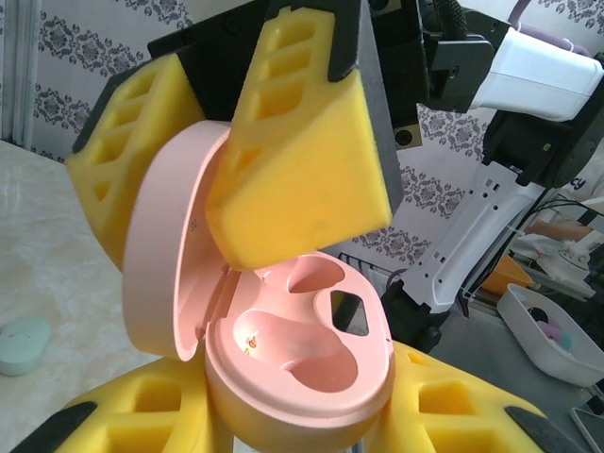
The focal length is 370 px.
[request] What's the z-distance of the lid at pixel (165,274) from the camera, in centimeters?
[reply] Around 6.0 centimeters.
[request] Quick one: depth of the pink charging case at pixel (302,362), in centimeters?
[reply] Around 7.7 centimeters.
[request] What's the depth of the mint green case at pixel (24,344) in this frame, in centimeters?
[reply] Around 36.1 centimeters.
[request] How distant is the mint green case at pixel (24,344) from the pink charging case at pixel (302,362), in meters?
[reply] Around 0.401 meters.
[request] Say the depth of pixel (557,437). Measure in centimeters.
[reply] Around 5.6 centimeters.
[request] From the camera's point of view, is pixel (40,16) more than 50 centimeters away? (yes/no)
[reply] Yes.
